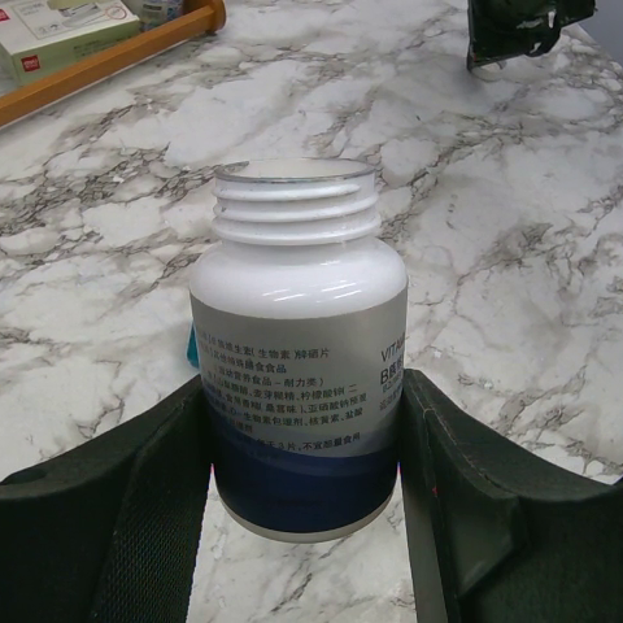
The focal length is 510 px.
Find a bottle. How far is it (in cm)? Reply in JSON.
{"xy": [297, 297], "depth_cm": 10.1}
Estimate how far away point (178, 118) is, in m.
0.449
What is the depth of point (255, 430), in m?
0.112
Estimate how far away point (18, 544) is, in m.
0.052
